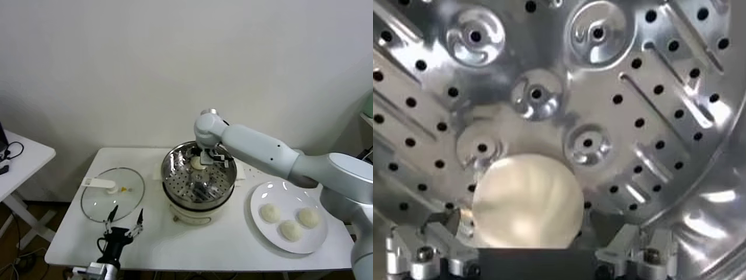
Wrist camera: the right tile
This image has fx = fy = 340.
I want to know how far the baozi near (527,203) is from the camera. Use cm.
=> 23.7 centimetres
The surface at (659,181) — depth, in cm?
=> 26.4 centimetres
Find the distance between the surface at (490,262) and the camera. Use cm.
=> 15.0 centimetres
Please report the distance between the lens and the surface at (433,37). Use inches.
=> 7.5 inches
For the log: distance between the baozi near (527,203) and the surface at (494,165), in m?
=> 0.035 metres
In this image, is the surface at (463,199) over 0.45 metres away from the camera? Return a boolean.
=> False
